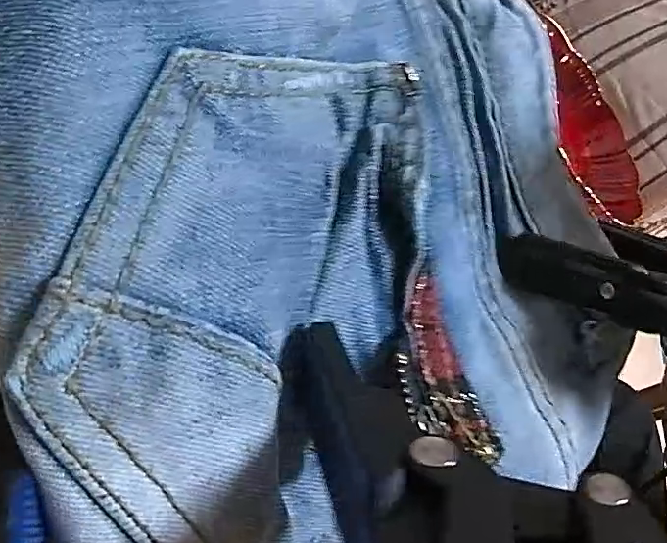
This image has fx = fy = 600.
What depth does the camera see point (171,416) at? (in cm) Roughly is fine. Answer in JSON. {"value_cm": 9}
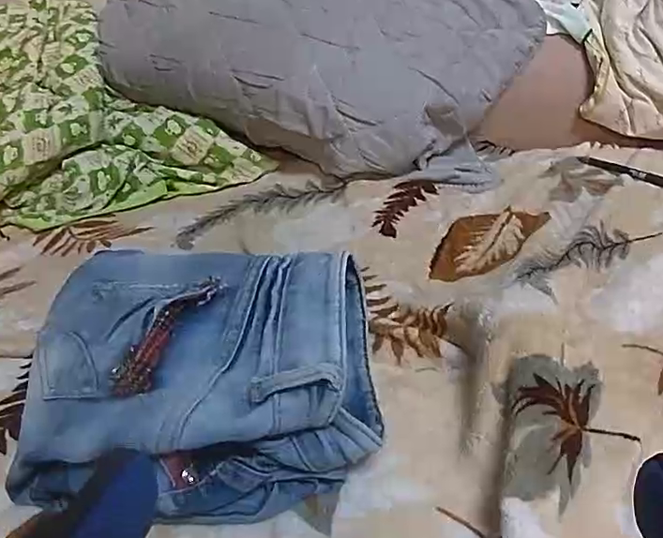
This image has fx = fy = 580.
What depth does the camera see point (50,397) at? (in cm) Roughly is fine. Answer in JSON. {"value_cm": 33}
